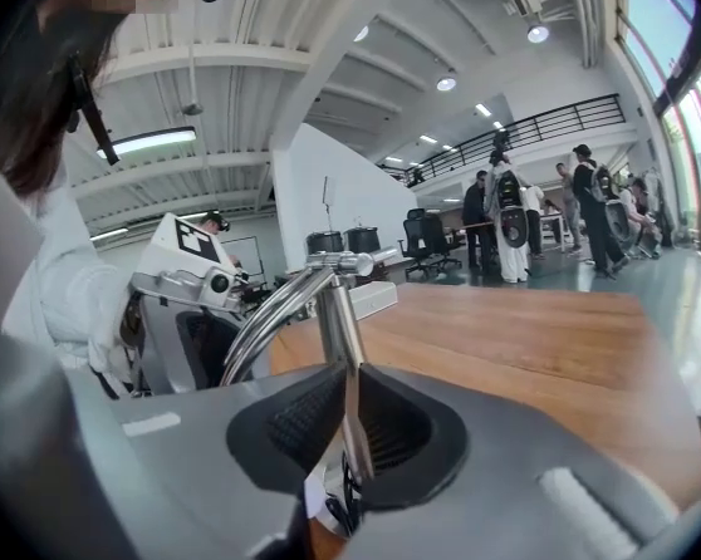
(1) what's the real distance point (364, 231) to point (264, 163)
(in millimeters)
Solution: 2221
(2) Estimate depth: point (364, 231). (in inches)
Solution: 138.8
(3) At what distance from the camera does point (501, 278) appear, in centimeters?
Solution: 216.4
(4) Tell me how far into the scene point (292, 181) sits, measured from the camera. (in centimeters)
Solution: 267.2
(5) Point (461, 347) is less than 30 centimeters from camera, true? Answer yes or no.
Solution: no
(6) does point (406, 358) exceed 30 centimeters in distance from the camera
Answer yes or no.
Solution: yes
